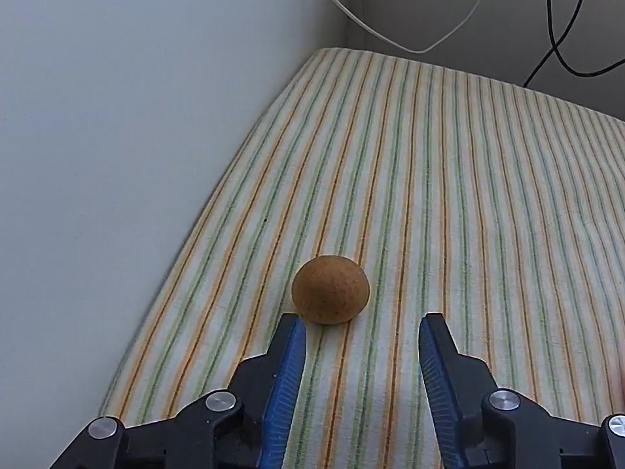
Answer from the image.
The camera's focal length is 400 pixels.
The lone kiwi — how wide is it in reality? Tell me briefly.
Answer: 29 mm
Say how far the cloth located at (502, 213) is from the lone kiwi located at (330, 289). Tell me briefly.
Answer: I get 103 mm.
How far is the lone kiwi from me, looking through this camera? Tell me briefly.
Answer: Estimated at 138 mm.
